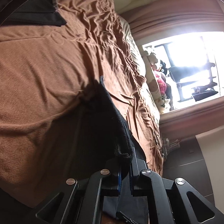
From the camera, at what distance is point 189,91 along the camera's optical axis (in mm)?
1972

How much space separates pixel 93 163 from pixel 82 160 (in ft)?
0.08

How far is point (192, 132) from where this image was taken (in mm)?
1705

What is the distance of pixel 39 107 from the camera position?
156 mm

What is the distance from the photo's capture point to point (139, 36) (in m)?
1.31

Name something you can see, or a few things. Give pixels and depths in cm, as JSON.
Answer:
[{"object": "brown-blanketed bed", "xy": [33, 77], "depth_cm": 15.7}]

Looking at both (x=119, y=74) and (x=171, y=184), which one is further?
(x=119, y=74)

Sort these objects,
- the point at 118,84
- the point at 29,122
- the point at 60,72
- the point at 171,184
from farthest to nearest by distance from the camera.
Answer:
the point at 118,84 → the point at 60,72 → the point at 29,122 → the point at 171,184

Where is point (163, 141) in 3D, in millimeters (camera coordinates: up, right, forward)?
(-500, 859, 1692)

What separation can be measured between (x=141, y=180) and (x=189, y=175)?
6.273 feet

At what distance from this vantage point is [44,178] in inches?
4.75

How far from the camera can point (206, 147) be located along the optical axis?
1422 millimetres

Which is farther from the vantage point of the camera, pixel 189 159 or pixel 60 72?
pixel 189 159

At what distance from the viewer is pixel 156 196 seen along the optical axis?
45mm

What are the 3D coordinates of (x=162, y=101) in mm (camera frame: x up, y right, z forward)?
(179, 821, 1701)

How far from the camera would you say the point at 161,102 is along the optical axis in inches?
67.32

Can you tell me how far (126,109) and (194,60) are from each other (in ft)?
7.19

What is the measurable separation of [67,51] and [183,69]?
2.10 metres
